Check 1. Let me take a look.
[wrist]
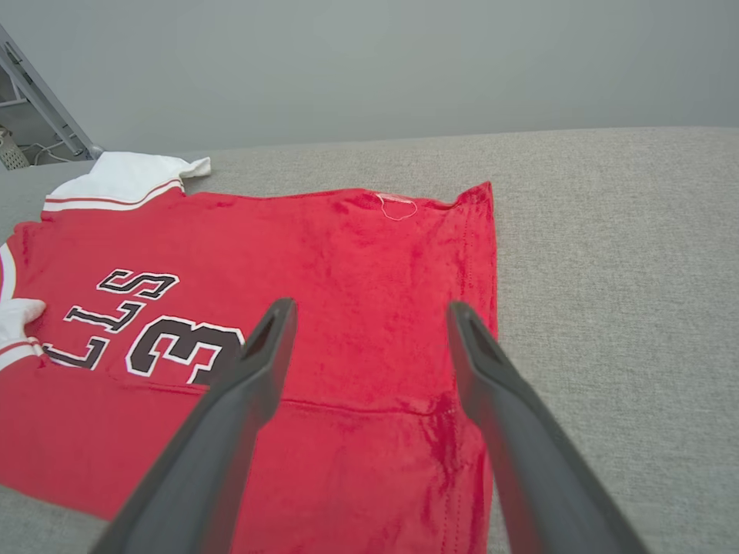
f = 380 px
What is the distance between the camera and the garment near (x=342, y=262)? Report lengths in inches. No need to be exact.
10 inches

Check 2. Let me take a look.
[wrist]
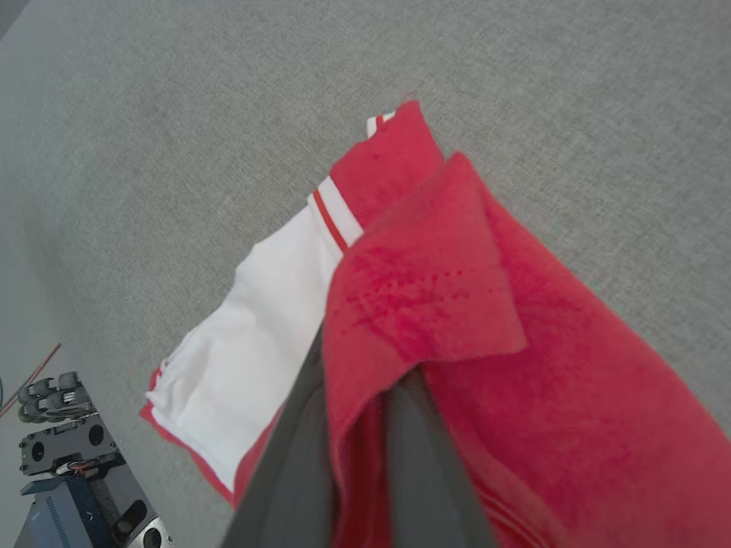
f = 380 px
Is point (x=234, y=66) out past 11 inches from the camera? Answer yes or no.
no

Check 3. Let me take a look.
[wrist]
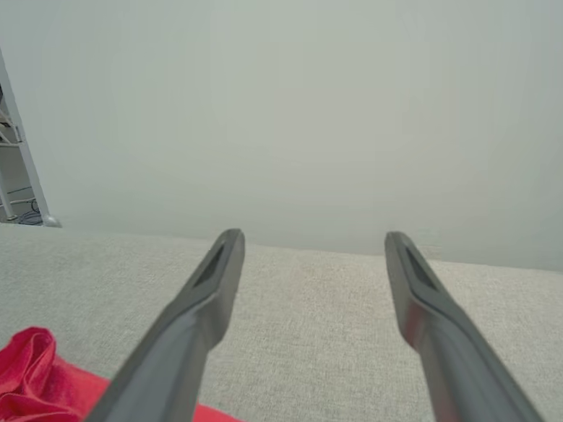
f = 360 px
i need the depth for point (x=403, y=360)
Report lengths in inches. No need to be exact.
12 inches

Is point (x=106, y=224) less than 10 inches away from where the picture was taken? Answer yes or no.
no

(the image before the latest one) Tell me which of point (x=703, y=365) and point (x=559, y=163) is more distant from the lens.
point (x=559, y=163)

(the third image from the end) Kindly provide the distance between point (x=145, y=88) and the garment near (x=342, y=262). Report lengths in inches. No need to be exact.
24 inches

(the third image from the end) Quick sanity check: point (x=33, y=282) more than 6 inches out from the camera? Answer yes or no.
yes

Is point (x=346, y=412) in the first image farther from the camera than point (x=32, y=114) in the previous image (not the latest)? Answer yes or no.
no

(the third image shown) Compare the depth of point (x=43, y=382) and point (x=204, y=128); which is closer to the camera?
point (x=43, y=382)

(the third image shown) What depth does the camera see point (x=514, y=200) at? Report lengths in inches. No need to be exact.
24 inches

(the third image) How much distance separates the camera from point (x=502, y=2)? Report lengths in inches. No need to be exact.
19 inches

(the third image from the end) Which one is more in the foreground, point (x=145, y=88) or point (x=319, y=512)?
point (x=319, y=512)

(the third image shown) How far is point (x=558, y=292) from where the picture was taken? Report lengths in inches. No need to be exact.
16 inches

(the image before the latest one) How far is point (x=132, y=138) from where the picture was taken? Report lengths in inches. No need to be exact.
10 inches

